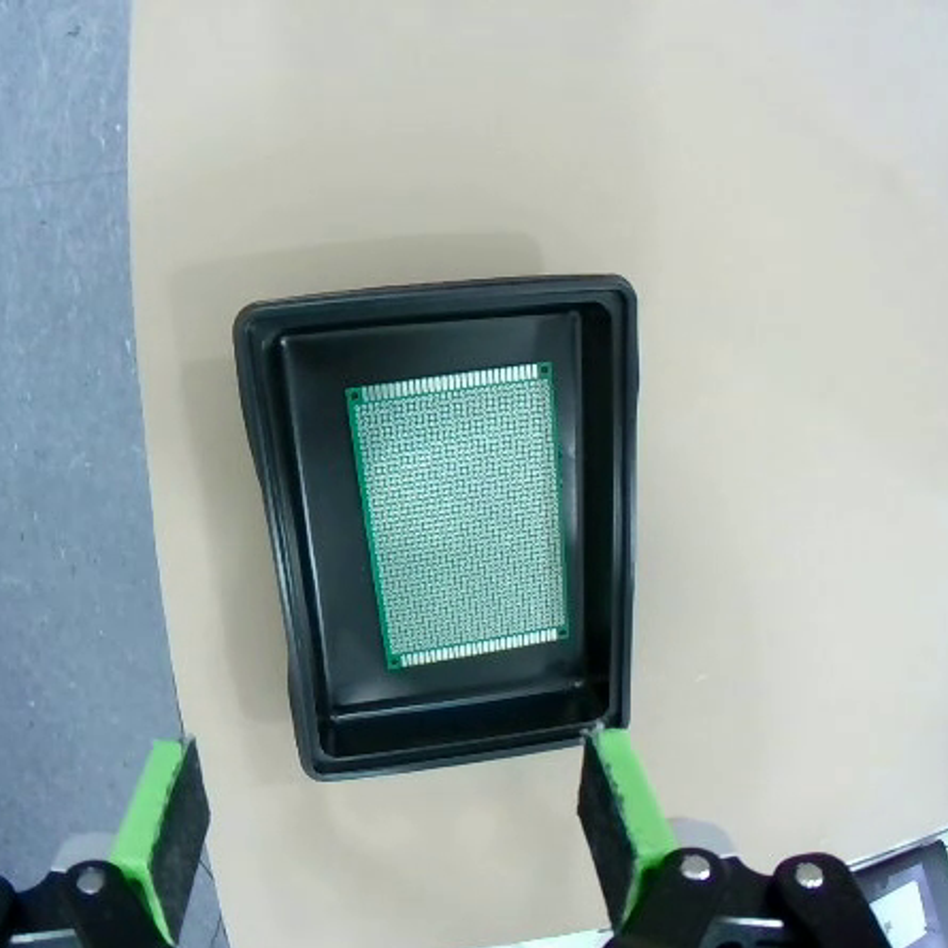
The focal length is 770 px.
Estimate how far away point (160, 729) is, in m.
1.308
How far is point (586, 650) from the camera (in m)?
0.317
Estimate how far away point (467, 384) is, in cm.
28.3
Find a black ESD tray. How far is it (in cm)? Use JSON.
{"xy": [365, 718], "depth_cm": 32.0}
